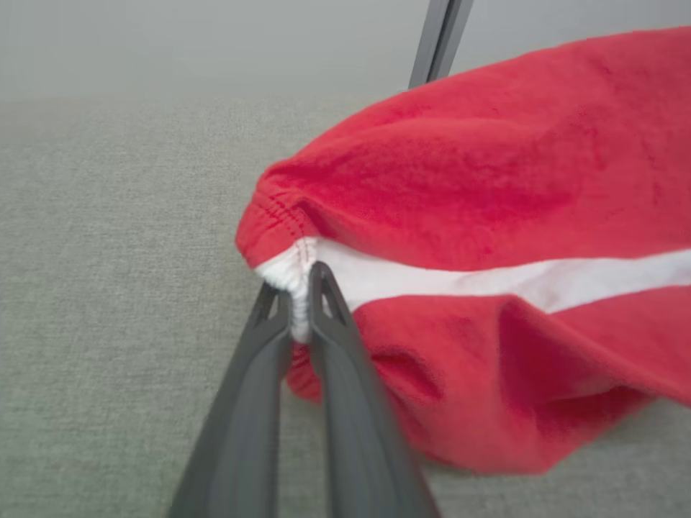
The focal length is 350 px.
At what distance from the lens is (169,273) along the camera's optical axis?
0.153 meters

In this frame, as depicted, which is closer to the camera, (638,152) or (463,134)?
(463,134)

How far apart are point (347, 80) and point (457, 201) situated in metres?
0.517

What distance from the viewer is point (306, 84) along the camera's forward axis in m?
0.564

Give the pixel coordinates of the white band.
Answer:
(527, 280)

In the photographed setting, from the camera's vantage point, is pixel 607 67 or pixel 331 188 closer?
pixel 331 188

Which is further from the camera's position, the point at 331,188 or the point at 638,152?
the point at 638,152

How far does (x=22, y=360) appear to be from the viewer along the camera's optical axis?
12.2 cm

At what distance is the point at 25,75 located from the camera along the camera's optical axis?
49.3cm

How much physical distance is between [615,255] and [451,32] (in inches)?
21.10

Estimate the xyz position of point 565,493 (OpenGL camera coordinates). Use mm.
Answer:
(71, -76, -119)

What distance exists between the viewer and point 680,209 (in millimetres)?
146

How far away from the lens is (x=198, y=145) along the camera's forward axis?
22.6 centimetres

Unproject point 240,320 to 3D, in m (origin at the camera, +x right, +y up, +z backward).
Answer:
(-0.043, -0.026, -0.142)

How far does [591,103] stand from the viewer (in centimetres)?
14.5

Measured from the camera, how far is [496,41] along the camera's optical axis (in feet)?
1.831

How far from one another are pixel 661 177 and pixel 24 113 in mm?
417

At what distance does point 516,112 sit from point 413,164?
0.160ft
